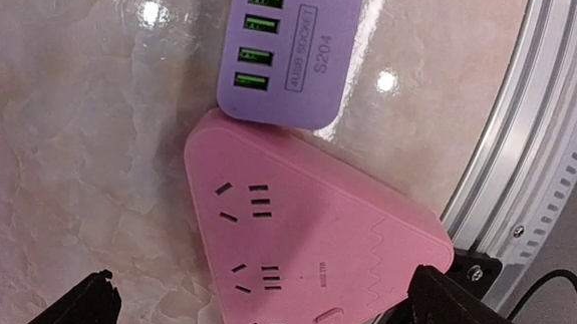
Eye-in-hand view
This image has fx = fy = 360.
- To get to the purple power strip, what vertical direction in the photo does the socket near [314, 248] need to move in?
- Up
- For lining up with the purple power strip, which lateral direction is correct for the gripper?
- Right
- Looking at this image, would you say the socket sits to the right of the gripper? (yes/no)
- Yes
